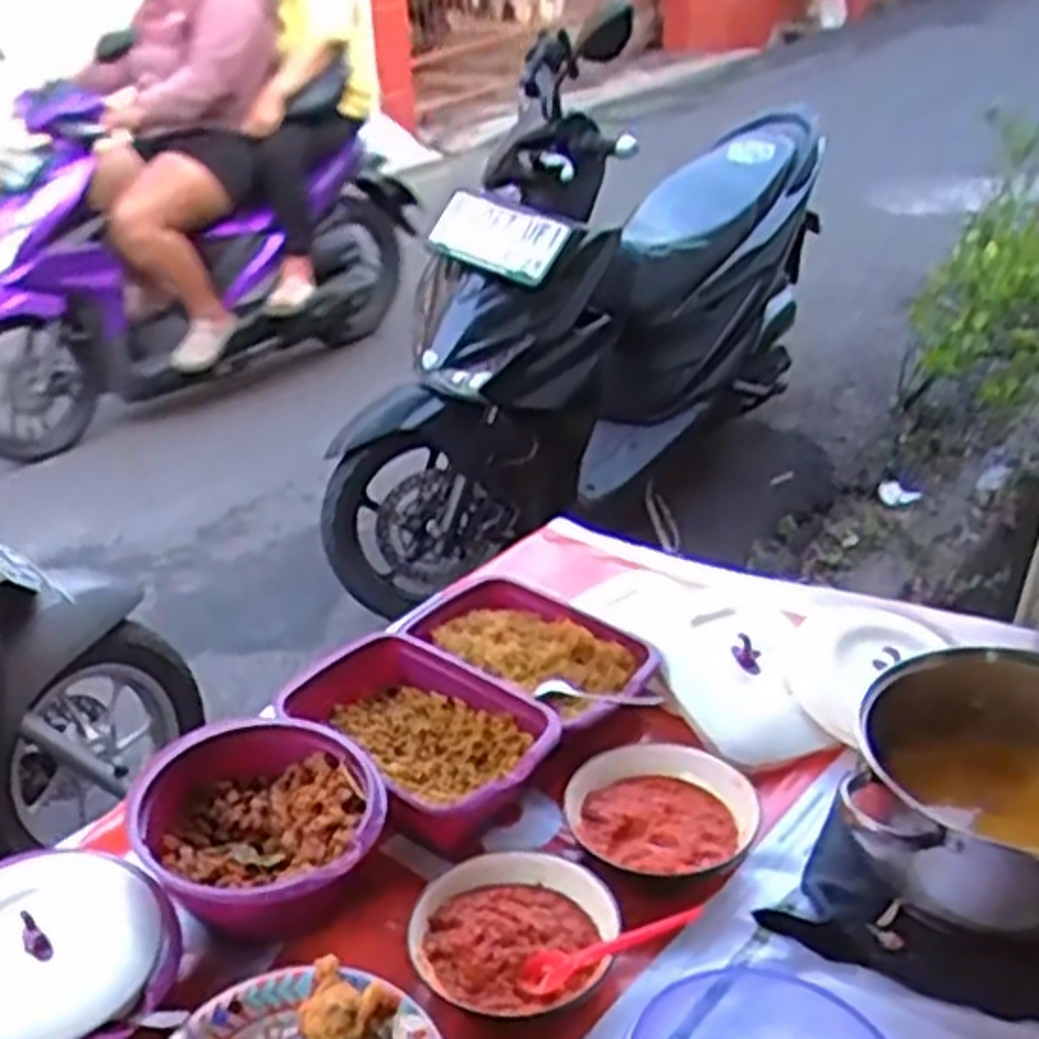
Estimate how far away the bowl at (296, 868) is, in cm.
98.3
